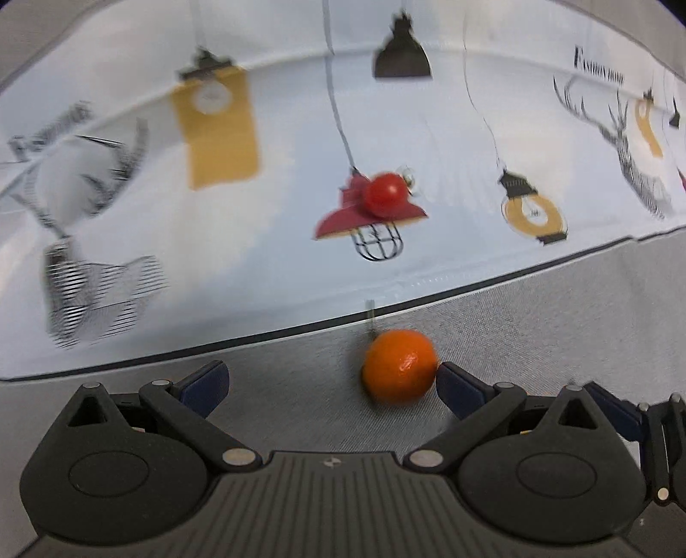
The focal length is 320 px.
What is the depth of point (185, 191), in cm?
22.7
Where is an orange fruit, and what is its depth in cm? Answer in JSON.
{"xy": [399, 367], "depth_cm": 14.6}
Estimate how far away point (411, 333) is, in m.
0.158
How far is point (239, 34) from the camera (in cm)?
17.2
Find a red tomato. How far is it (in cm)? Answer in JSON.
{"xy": [386, 194], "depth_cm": 20.5}
